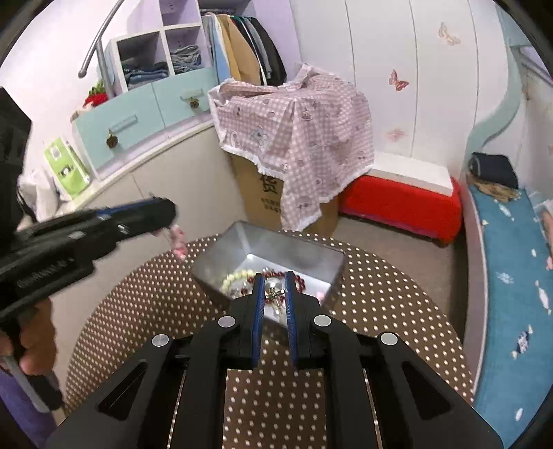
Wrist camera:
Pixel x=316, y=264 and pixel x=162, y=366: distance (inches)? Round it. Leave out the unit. 8
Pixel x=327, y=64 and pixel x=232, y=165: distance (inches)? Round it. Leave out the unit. 36
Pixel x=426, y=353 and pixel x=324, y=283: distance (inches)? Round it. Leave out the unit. 6
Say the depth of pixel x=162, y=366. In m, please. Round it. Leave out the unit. 0.05
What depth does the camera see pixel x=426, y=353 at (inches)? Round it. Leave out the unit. 6
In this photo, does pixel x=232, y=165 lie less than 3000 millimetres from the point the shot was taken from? yes
